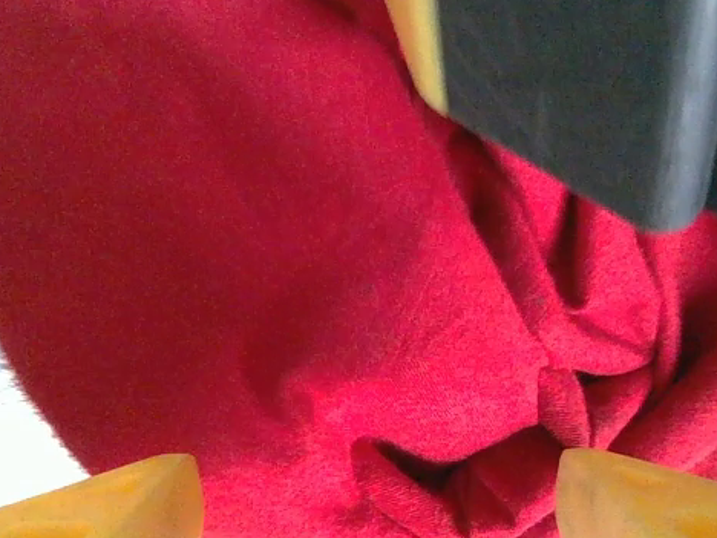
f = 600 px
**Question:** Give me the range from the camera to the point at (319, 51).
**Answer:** ~12.9 cm

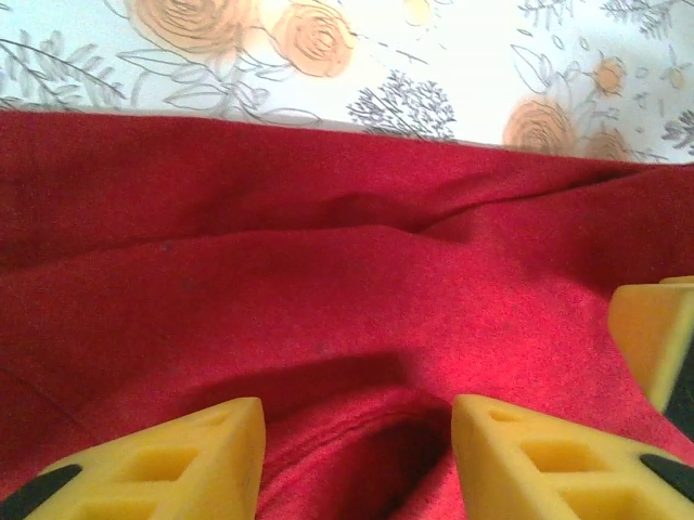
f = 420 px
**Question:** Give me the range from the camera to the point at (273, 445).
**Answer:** ~11.2 cm

